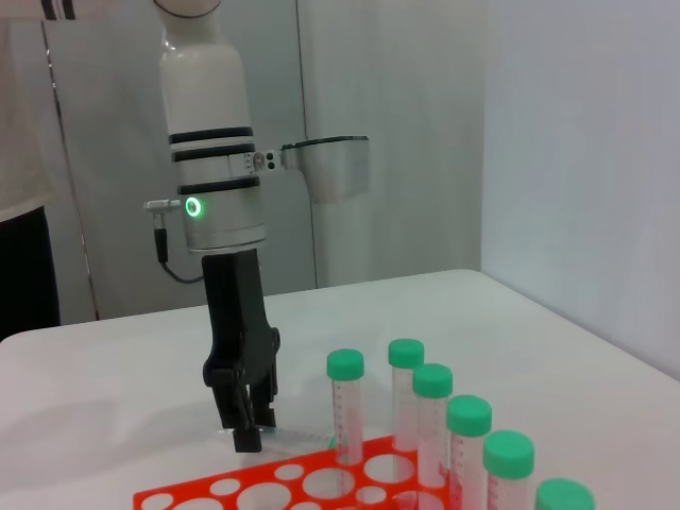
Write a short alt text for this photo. A white robot arm with a black gripper reaches down beside a red rack of clear tubes with green caps.
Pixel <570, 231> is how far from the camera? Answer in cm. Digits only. 71.6
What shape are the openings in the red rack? The openings in the rack are round.
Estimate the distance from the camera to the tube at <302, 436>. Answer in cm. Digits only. 49.0
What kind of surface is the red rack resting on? A smooth white tabletop.
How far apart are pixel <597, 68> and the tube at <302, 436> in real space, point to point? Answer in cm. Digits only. 45.7
